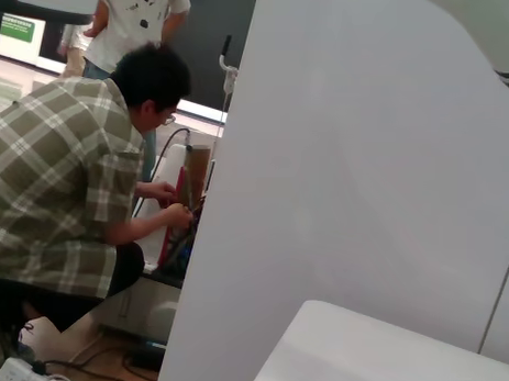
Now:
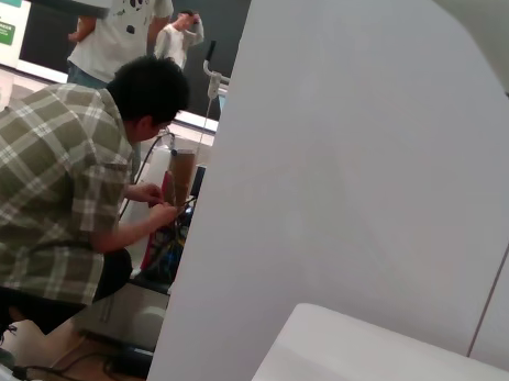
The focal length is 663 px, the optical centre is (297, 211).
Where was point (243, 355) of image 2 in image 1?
[253, 351]
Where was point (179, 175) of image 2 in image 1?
[195, 170]
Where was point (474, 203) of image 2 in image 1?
[483, 198]
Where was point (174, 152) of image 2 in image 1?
[189, 147]
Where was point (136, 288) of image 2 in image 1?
[151, 282]
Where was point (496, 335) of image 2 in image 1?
[507, 330]
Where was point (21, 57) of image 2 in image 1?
[41, 54]
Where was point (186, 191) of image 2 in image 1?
[202, 186]
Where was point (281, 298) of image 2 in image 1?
[290, 294]
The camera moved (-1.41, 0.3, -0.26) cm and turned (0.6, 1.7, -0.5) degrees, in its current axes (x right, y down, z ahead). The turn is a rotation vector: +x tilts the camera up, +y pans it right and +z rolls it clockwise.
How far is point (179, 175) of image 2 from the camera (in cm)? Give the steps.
Match in image 1: (195, 170)
Lens distortion: small
Without the rotation = (195, 170) rotated by (-0.6, -1.7, 0.5) degrees = (175, 176)
Disparity in x = 175 - 179 = -4 px, too small to triangulate
Depth by eye ≈ 222.8 cm
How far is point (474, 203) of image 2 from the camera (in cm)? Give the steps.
Match in image 1: (483, 198)
Lens distortion: small
Without the rotation = (483, 198) rotated by (-0.6, -1.7, 0.5) degrees = (462, 207)
Disparity in x = 462 - 474 = -12 px
Pixels from centre = 462 - 297 = 165 px
Depth = (focal length · move right - pixels from centre · move ahead) / disparity = (663 · (-1.41) - 165 · (-0.26)) / (-12) = (-934.83 - (-42.9)) / (-12) = -891.93 / (-12) = 74.3 cm
